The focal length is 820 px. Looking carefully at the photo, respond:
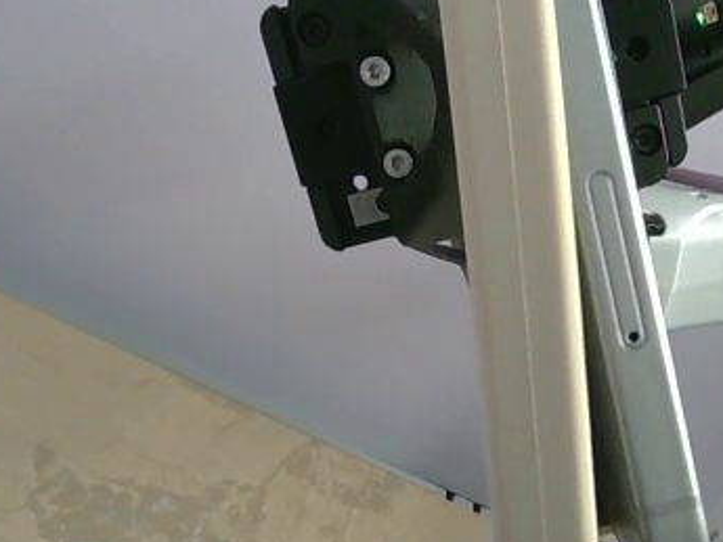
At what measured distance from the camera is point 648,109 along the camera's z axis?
21.4 centimetres

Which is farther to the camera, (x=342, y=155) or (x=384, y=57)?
(x=342, y=155)

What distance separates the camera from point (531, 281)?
8.7cm

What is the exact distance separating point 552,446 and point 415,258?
2.197 feet

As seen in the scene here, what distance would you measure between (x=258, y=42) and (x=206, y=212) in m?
0.159

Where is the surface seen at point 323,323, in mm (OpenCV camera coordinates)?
(-34, 51, 793)

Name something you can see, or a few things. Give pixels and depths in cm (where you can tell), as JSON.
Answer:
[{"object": "cream case", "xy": [516, 252], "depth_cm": 8.7}, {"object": "thinner silvery slab", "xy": [638, 335]}]

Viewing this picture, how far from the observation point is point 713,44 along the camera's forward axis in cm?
27.2

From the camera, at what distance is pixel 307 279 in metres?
0.781

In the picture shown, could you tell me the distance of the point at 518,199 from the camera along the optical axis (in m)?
0.087

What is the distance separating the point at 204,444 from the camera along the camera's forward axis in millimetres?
686

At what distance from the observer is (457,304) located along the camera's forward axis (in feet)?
2.508

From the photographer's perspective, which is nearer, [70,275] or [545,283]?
[545,283]

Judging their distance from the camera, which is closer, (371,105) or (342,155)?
(371,105)

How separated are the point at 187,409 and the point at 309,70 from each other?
21.78 inches

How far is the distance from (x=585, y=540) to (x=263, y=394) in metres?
0.757

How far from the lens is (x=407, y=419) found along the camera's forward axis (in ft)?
2.671

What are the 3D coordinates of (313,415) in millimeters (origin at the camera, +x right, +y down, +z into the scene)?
(-47, 145, 827)
